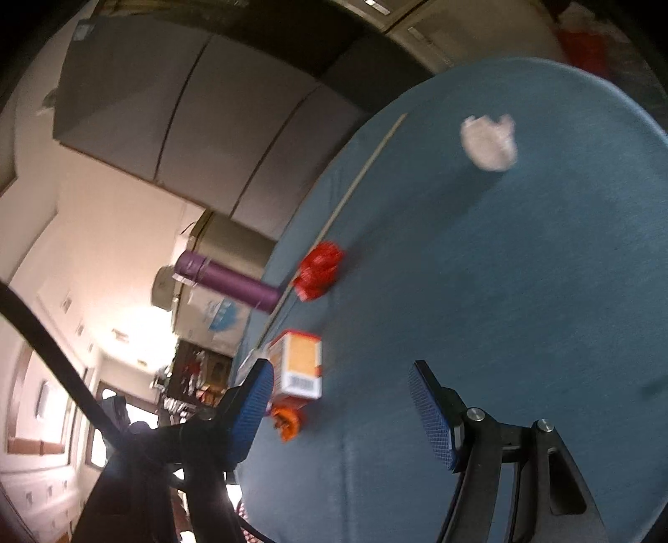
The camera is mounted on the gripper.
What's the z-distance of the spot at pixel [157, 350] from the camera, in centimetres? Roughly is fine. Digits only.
322
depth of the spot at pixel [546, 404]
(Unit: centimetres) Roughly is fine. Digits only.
8
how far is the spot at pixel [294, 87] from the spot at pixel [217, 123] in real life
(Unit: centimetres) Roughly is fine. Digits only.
24
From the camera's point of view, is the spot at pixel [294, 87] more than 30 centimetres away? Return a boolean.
True
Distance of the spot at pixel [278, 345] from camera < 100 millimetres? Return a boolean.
False
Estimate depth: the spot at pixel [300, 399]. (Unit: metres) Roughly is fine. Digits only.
0.25
